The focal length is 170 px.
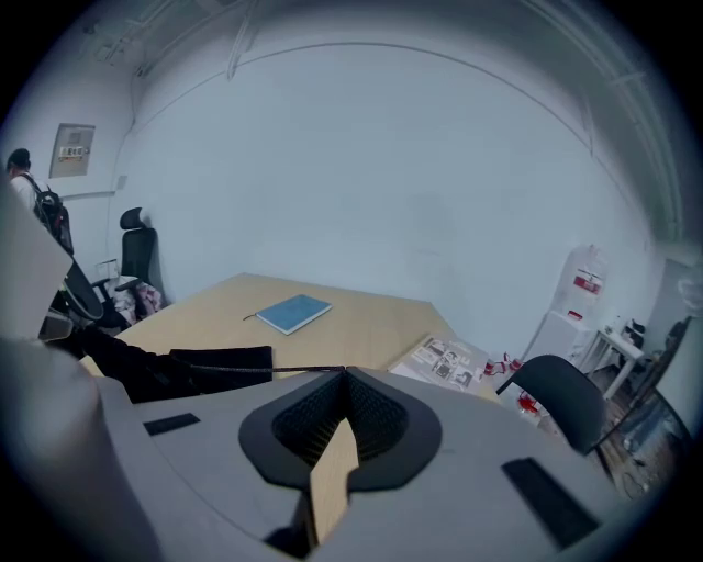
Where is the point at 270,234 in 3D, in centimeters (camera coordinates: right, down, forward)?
(-38.8, -25.2, 76.2)

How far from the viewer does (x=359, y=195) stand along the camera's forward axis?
2.172 feet

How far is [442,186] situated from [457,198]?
89 mm

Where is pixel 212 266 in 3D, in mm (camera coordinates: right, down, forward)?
(-853, -118, 864)

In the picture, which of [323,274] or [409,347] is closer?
[409,347]

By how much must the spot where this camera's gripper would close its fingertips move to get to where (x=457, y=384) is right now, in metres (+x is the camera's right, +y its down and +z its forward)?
(0.222, 0.144, 0.156)

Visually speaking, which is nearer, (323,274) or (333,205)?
(333,205)

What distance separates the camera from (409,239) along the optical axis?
697mm

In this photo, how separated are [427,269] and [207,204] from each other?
1.27 metres

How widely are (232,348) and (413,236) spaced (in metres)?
0.76

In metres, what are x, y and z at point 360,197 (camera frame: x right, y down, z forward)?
(0.052, -0.380, 0.663)

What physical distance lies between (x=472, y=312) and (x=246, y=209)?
1.31m

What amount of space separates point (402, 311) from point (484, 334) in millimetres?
635

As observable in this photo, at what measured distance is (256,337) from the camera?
37.9 cm

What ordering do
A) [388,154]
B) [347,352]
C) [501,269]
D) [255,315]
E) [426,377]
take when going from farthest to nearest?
[501,269] → [388,154] → [255,315] → [347,352] → [426,377]

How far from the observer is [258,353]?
1.071 feet

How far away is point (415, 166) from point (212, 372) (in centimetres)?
94.0

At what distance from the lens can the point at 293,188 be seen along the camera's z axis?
679mm

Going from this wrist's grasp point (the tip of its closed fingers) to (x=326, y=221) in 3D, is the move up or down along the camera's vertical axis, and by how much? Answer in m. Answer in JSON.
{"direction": "up", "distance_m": 0.340}

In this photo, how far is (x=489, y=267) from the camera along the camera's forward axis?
680 millimetres

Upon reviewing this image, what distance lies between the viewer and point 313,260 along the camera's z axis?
30.62 inches

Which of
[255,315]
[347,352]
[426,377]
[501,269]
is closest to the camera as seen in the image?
[426,377]

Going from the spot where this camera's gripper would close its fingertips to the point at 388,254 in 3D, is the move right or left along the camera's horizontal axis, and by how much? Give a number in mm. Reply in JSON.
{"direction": "right", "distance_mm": 186}

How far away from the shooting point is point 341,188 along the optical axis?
659mm

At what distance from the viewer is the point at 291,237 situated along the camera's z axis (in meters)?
0.76

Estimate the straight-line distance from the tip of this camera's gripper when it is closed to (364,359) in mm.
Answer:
289

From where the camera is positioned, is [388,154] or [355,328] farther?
[388,154]
